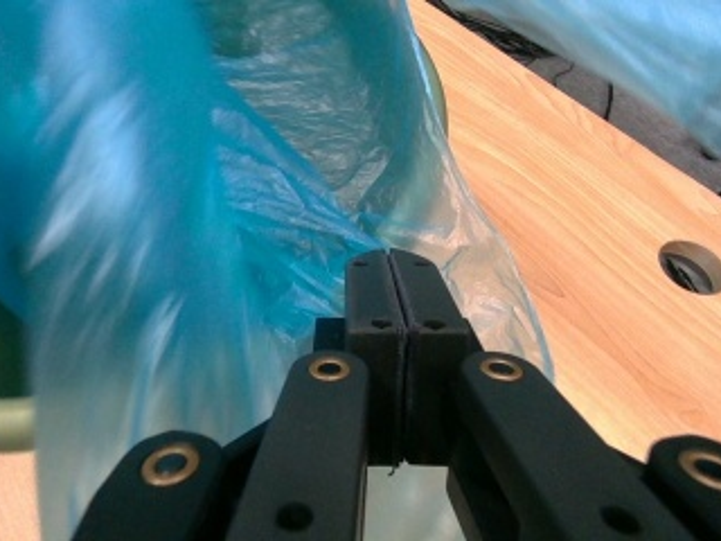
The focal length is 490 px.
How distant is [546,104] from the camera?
47.9 cm

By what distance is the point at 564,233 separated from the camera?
391 millimetres

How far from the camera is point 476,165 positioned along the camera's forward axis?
0.426 meters

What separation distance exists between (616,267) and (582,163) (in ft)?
0.359

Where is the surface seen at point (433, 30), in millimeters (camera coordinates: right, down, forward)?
(80, -264, 540)

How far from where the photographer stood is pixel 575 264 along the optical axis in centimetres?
37.4

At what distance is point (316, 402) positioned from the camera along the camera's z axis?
0.066 m

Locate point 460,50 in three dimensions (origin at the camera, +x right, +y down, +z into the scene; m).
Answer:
(0.105, -0.232, 0.521)

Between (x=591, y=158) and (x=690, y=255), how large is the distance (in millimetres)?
114

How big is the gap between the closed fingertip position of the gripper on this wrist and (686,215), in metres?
0.401

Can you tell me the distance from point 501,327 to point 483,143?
191 millimetres

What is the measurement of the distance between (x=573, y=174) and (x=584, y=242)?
0.239ft

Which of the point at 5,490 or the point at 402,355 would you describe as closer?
the point at 402,355

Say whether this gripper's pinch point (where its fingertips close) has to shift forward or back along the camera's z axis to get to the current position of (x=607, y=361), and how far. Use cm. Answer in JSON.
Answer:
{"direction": "forward", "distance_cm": 21.9}

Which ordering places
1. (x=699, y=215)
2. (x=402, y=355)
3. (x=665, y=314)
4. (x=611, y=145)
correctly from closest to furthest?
1. (x=402, y=355)
2. (x=665, y=314)
3. (x=699, y=215)
4. (x=611, y=145)

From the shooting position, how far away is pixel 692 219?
409 millimetres

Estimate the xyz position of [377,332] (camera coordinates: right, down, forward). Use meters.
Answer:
(0.003, 0.010, 0.079)

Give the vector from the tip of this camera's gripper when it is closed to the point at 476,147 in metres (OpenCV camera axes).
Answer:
(0.099, -0.115, 0.326)

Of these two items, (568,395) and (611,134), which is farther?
(611,134)

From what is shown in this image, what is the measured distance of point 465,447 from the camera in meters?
0.075

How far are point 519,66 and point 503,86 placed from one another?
0.140 ft

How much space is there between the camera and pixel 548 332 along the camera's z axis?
341mm

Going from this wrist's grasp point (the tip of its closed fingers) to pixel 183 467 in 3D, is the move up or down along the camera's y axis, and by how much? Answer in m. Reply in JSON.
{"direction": "down", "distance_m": 0.017}

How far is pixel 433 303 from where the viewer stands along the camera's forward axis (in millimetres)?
90

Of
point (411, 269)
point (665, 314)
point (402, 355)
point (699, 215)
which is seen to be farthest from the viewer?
point (699, 215)

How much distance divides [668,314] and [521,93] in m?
0.250

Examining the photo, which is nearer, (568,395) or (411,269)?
(411,269)
